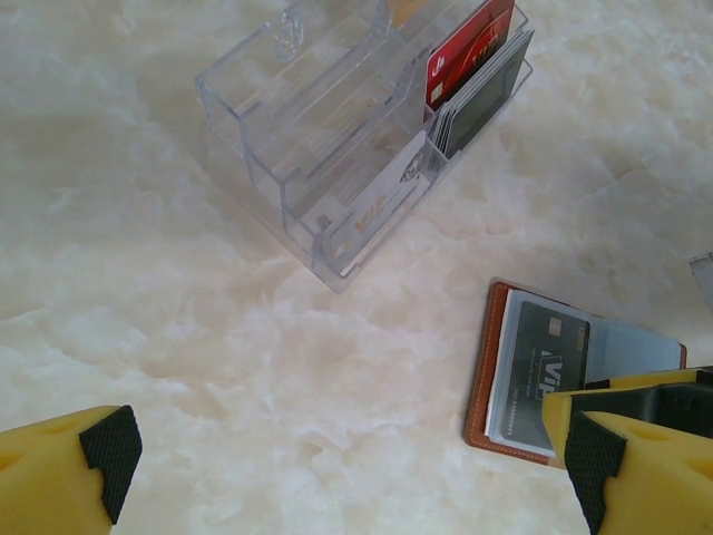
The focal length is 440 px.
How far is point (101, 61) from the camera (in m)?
0.25
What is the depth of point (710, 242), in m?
0.34
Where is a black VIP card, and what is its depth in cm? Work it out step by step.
Position in the image: (553, 339)
Edges: (534, 445), (558, 313)
Span in pixels = √((558 − 534)² + (445 − 313)²) = 134 px
Actual span ≈ 8.4 cm
Distance from the camera = focal length × actual span ÷ span in pixels = 440 × 8.4 ÷ 134 = 27.6 cm
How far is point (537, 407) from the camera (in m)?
0.27
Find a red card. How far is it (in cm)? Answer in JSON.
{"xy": [453, 61], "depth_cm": 23.8}
